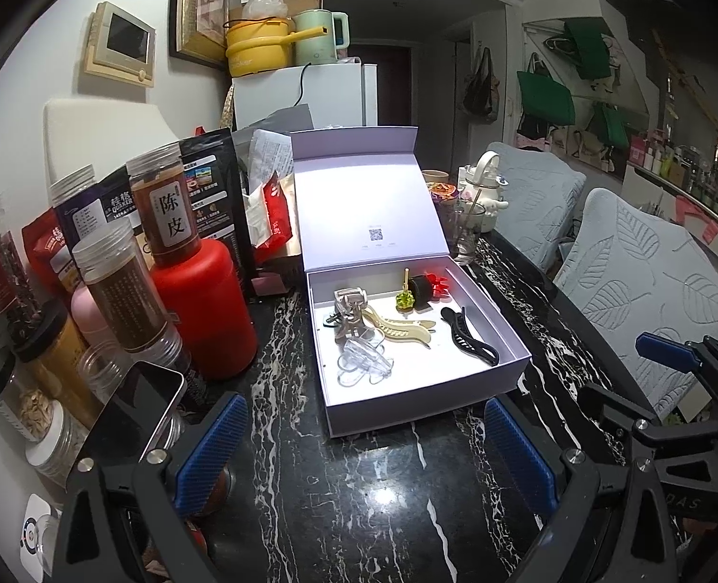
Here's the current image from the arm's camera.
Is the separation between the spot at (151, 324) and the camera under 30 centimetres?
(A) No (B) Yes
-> B
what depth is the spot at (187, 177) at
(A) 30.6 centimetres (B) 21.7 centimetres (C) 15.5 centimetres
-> A
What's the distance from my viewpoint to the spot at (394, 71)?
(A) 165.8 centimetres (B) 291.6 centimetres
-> B
